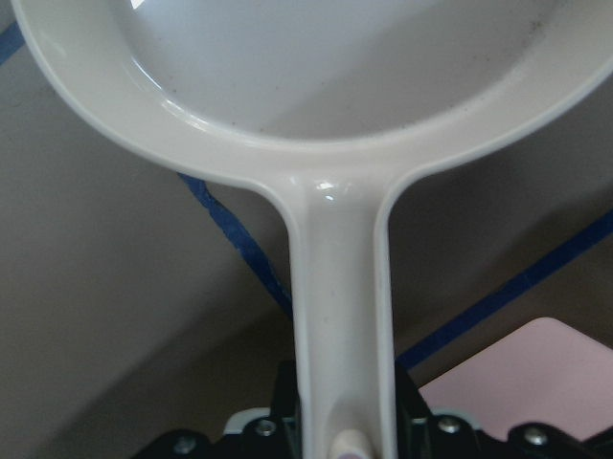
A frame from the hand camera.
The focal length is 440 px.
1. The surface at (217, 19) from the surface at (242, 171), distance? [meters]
0.073m.
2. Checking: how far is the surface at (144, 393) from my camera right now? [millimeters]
233mm.
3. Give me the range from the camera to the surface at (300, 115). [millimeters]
183mm.
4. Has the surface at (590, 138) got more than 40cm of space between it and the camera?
No.
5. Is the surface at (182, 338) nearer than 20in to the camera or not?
Yes.
